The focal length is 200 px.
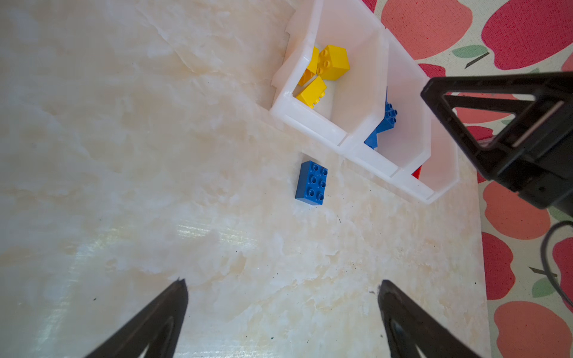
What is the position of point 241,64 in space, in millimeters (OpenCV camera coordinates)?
(-51, -129, 250)

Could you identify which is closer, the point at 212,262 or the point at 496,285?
the point at 212,262

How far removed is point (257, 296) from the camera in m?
0.219

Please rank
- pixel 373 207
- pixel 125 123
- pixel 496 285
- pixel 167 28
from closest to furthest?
1. pixel 125 123
2. pixel 167 28
3. pixel 373 207
4. pixel 496 285

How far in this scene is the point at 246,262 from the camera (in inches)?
8.60

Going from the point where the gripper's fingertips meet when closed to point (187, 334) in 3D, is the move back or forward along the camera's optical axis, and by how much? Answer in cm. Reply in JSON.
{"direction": "forward", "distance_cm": 8.7}

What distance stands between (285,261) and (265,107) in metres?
0.183

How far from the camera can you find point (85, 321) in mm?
149

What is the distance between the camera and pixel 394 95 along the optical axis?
37.8 cm

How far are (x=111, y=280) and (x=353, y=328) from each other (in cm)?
29.7

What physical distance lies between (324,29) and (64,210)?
0.360 m

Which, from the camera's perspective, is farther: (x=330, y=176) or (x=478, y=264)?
(x=478, y=264)

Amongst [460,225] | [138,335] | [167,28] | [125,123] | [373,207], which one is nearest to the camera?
[138,335]

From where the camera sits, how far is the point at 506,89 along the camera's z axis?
0.422ft

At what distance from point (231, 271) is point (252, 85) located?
0.677 ft

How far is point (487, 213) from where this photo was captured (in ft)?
2.136

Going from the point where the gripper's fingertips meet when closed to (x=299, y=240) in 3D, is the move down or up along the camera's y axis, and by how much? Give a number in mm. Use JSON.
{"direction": "down", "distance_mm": 28}

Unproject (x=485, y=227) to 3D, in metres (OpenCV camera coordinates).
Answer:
(0.655, 0.158, 0.645)

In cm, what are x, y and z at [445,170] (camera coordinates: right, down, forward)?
(31.0, -0.7, 38.0)

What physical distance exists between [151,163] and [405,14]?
520mm

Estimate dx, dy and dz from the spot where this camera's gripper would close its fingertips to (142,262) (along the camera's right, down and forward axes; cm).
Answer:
(-12.0, 2.0, 7.7)

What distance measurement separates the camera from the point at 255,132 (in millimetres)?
247

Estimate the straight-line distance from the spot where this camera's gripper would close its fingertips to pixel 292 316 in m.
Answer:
0.180

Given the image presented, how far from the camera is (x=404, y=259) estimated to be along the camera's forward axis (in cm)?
37.4

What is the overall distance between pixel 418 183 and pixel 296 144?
0.238 m

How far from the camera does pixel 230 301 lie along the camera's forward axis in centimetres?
20.4

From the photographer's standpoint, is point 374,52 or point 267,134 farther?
point 374,52
